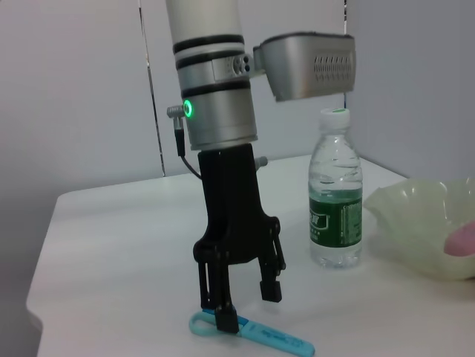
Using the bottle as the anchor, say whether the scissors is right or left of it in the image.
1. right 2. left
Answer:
2. left
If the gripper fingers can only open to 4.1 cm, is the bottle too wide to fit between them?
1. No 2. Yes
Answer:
2. Yes
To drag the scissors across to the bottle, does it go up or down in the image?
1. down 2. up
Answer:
2. up
